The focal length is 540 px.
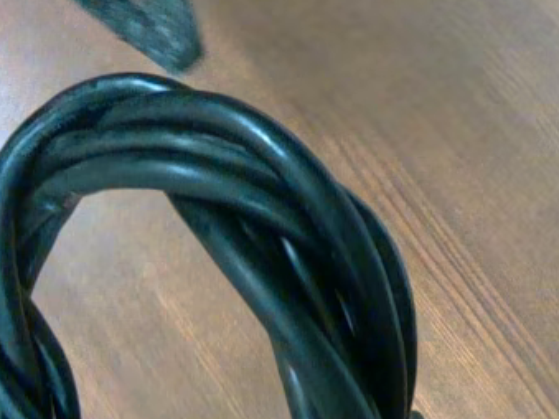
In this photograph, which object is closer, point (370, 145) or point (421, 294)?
point (421, 294)

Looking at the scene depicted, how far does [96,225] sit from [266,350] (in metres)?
0.152

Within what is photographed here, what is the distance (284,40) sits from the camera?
0.480 m

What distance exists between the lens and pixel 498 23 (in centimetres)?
49.7

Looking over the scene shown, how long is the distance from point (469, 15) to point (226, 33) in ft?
0.747

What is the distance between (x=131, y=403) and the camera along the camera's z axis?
1.187 feet

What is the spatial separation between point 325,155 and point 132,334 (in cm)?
19.5

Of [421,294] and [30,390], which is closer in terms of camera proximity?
[30,390]

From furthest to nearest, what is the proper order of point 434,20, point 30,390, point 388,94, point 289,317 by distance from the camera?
1. point 434,20
2. point 388,94
3. point 30,390
4. point 289,317

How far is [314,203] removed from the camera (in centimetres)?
8.2

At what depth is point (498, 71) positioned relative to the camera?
1.555 feet

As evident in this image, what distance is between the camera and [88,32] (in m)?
0.478

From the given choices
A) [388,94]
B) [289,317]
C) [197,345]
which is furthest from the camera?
[388,94]

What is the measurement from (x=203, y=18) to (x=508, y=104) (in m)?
0.277

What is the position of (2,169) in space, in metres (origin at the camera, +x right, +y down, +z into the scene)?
(-0.048, -0.007, 0.104)

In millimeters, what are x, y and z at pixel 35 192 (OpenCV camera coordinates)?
(-42, -3, 104)

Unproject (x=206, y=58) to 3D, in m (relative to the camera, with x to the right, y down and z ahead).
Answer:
(-0.057, -0.125, 0.471)

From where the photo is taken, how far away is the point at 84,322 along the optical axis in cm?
38.3

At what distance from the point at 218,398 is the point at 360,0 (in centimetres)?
36.7

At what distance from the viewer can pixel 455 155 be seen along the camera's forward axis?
1.437 feet

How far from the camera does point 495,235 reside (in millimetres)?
410

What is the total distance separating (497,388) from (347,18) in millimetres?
343

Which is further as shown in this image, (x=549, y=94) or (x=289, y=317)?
(x=549, y=94)
